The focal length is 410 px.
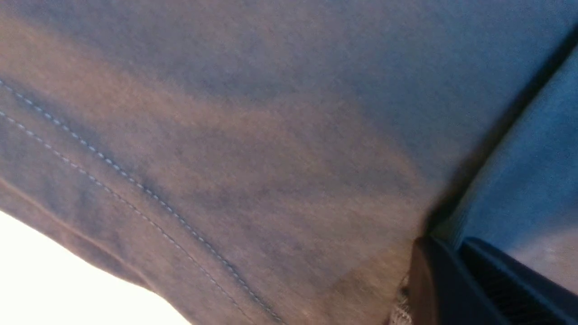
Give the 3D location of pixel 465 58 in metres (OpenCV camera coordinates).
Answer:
(0.044, -0.027, 0.102)

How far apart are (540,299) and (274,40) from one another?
79 millimetres

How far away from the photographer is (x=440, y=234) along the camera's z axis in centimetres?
11.6

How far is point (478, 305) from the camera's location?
0.08m

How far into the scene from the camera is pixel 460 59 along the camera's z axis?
0.10 metres

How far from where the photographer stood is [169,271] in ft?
0.39

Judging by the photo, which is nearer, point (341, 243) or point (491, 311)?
point (491, 311)

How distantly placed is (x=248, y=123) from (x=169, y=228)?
0.127ft

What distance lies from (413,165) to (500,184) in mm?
26

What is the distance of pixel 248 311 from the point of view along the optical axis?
4.96 inches

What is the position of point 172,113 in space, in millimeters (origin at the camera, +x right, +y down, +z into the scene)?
(-30, -14, 103)

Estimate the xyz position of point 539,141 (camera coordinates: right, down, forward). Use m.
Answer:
(0.067, -0.007, 0.111)

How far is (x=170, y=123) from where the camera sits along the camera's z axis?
0.342 ft

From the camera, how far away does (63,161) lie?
0.11 metres

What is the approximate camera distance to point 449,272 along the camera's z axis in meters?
0.10

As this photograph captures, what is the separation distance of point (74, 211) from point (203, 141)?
0.129ft

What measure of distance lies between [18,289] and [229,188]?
70mm

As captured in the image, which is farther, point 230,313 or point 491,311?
point 230,313

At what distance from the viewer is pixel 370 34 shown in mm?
99
